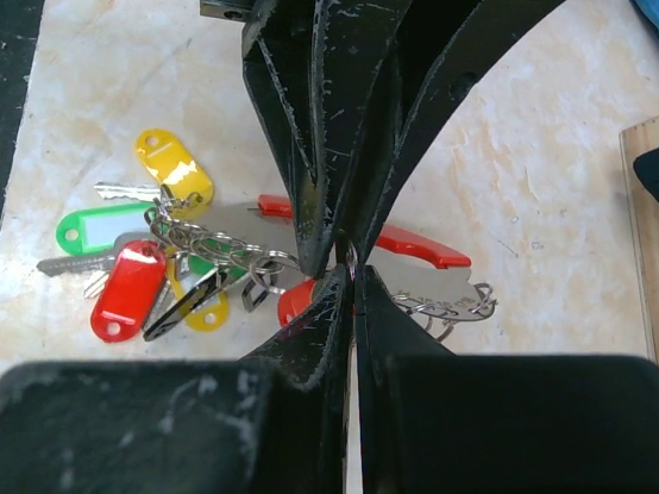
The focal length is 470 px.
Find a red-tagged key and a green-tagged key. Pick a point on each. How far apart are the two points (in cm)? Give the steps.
Red-tagged key: at (133, 286), depth ≈ 21.4 cm
Green-tagged key: at (88, 231), depth ≈ 22.1 cm
Difference in the image plane ≈ 3.6 cm
Depth difference = 22.1 - 21.4 = 0.7 cm
Distance = √(difference in the image plane² + depth difference²) = √(3.6² + 0.7²) = 3.7 cm
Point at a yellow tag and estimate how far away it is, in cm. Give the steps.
Location: (159, 149)
Edges: (148, 130), (203, 212)
Span in the image = √((203 - 148)² + (212 - 130)²) = 99 px
True span ≈ 5.2 cm
Distance = focal length × true span / span in the image = 470 × 5.2 / 99 = 24.7 cm
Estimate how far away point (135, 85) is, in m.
0.244
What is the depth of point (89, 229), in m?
0.221
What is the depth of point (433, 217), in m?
0.298
